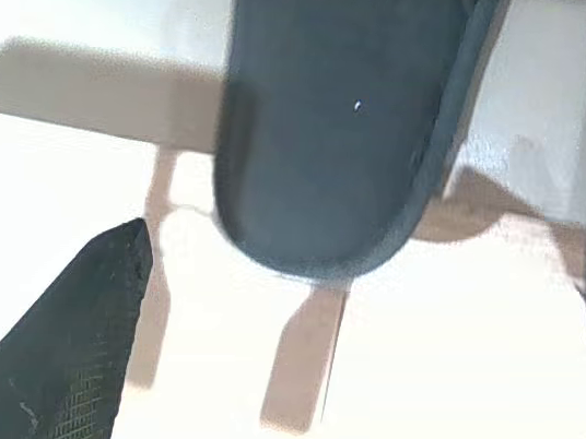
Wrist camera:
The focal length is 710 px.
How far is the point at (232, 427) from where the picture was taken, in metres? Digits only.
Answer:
0.339
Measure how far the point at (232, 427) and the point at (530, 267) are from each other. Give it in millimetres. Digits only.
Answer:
161
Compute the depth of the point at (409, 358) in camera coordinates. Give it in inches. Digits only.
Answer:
12.1
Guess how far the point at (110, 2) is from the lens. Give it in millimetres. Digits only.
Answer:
266
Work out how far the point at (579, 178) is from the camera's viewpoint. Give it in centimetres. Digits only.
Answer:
21.1
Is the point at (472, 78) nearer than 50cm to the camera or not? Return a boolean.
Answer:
True
